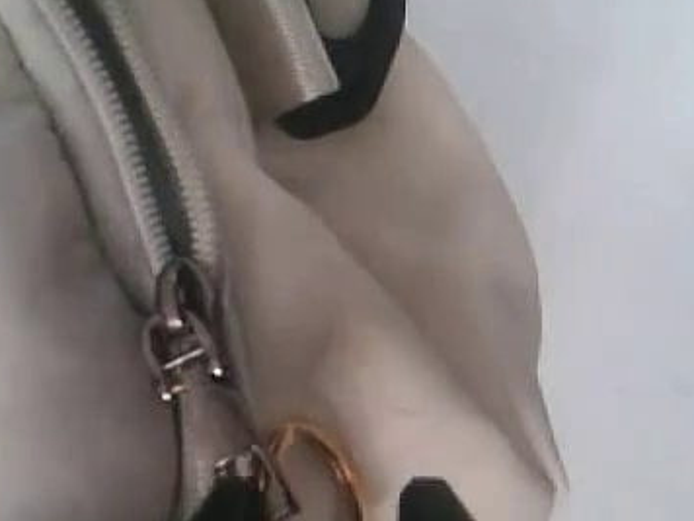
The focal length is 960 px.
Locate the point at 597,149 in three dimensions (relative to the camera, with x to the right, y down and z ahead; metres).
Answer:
(0.100, -0.044, 0.390)

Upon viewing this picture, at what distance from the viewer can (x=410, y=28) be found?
386 millimetres

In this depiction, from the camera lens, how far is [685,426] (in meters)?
0.361

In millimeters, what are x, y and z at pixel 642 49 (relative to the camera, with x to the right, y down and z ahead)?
(123, -88, 410)

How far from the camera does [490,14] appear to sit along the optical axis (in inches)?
15.64

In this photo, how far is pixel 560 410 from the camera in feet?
1.148

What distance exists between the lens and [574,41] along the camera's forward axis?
1.322ft

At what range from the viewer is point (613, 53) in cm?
40.6

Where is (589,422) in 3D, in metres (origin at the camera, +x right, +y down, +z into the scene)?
(0.088, 0.059, 0.351)

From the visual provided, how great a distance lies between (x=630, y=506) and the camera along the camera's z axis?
0.345 metres

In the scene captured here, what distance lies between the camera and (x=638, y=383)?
1.186 ft

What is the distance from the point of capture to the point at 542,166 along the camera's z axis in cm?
38.0
